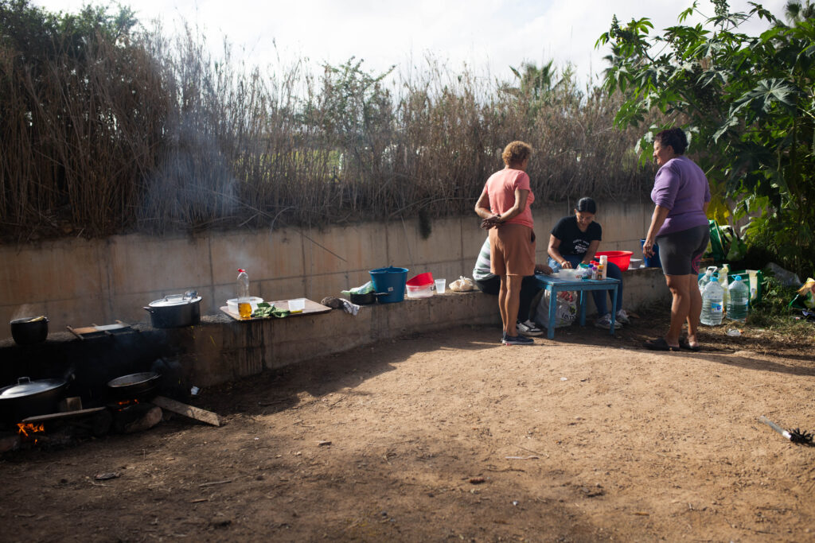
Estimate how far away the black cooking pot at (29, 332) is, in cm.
406.6
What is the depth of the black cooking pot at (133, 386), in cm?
397.9
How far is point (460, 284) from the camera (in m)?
6.188
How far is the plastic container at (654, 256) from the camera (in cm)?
739.8
